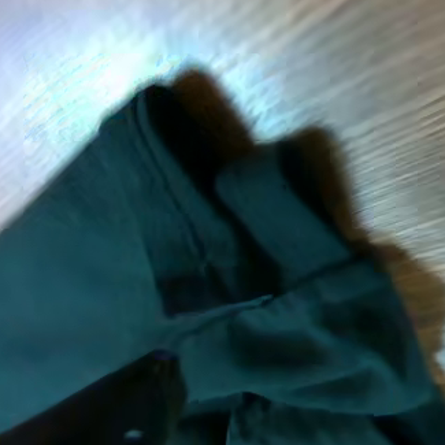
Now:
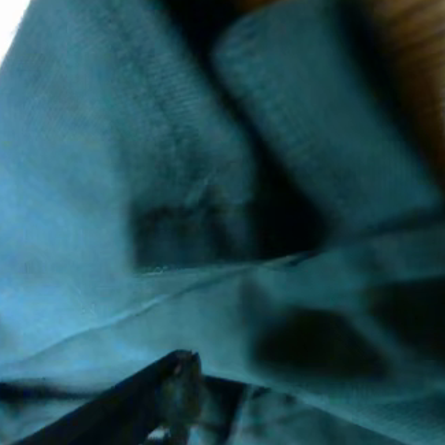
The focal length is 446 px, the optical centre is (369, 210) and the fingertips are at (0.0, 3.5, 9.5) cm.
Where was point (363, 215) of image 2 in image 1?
[306, 267]
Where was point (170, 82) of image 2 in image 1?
[187, 201]
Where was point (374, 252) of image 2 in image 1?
[315, 287]
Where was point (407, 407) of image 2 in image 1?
[345, 380]
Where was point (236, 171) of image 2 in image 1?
[226, 248]
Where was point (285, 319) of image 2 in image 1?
[263, 337]
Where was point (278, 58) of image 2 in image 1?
[255, 183]
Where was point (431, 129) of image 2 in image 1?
[340, 215]
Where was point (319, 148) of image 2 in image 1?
[278, 231]
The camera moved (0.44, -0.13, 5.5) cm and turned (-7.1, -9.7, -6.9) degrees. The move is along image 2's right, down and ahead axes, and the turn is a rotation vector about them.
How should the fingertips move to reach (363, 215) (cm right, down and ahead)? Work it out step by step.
Same point in image 1: (306, 267)
Lens distortion: small
Corrected for the turn = (306, 267) rotated by (7.1, 9.7, 6.9) degrees = (379, 208)
Parallax in x = 379 - 363 = 16 px
Pixels from centre = 379 - 369 = 10 px
Depth = (focal length × move right - pixels from centre × move ahead) / parallax = (446 × 0.44 - 10 × 5.5) / 16 = (196.24 - 55) / 16 = 141.24 / 16 = 8.8 cm
Right of the camera = (x - centre x) × depth / focal length = (363 - 369) × 8.8 / 446 = -0.1 cm
Down from the camera = (y - centre y) × depth / focal length = (215 - 210) × 8.8 / 446 = 0.1 cm
Offset = (right, down, depth) - fingertips = (-0.1, 0.1, 8.8) - (0.0, 3.5, 9.5) = (-0.1, -3.4, -0.7) cm
Between the fingers? no
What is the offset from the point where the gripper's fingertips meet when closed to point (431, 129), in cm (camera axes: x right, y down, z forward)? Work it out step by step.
Same point in image 1: (340, 215)
Lens distortion: small
Corrected for the turn = (340, 215) rotated by (7.1, 9.7, 6.9) degrees = (419, 160)
Parallax in y = 160 - 129 = 31 px
Pixels from centre = 160 - 210 = -50 px
Depth = (focal length × move down - pixels from centre × move ahead) / parallax = (446 × (-0.13) - (-50) × 5.5) / 31 = (-57.98 - (-275)) / 31 = 217.02 / 31 = 7.0 cm
Right of the camera = (x - centre x) × depth / focal length = (431 - 369) × 7.0 / 446 = 1.0 cm
Down from the camera = (y - centre y) × depth / focal length = (129 - 210) × 7.0 / 446 = -1.3 cm
Offset = (right, down, depth) - fingertips = (1.0, -1.3, 7.0) - (0.0, 3.5, 9.5) = (1.0, -4.8, -2.5) cm
Between the fingers? no
